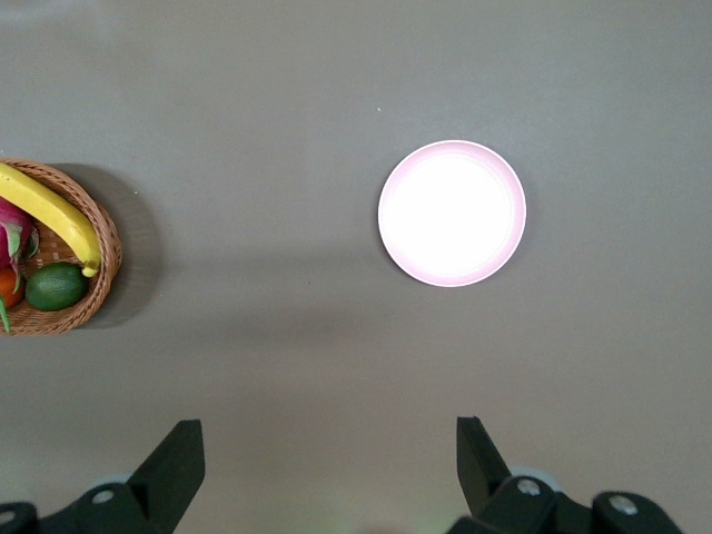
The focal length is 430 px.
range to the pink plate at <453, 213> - 0.59 m
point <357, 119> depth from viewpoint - 0.59 m
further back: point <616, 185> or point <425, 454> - point <425, 454>
